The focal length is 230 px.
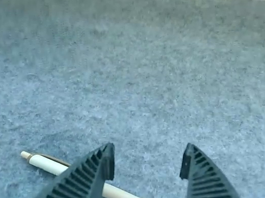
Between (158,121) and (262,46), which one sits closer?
(158,121)

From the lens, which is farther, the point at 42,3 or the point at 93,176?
the point at 42,3

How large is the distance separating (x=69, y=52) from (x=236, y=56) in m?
0.221

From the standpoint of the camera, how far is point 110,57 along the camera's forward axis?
1.005ft

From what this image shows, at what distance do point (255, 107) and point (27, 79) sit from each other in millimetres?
267

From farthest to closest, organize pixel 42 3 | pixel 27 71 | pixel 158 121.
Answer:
pixel 42 3
pixel 27 71
pixel 158 121

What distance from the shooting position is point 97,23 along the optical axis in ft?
1.142

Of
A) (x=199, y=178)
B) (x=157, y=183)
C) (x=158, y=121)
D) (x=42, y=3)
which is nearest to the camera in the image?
(x=199, y=178)

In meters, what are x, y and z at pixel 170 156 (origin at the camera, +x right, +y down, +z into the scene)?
(0.037, 0.056, 0.224)

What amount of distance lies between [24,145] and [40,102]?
0.054 meters

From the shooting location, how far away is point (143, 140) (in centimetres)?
23.4

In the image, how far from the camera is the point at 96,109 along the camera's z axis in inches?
10.03

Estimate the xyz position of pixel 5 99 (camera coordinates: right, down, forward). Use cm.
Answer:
(-14.4, 0.0, 26.2)

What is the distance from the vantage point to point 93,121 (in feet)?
0.804

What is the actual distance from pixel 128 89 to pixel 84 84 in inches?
2.10

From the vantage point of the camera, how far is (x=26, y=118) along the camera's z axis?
0.247 metres

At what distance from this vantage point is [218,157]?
0.224 meters

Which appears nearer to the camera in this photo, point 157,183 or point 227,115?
point 157,183

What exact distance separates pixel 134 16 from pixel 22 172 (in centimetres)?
26.7

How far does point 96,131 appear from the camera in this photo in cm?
23.9

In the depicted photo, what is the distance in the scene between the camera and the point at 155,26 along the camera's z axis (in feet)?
1.134

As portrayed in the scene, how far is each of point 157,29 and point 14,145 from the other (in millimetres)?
243

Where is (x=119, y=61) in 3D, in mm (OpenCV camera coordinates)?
(-17, -49, 301)
